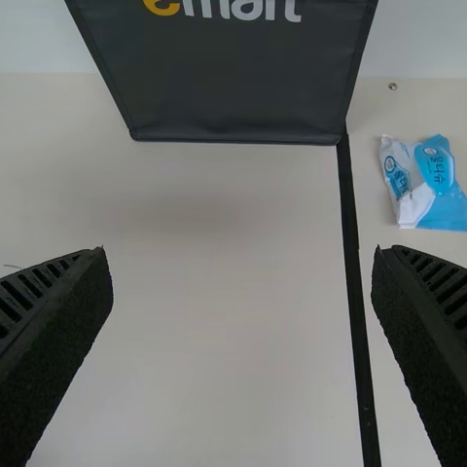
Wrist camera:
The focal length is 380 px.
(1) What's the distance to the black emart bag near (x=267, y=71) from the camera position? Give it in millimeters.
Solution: 427 mm.
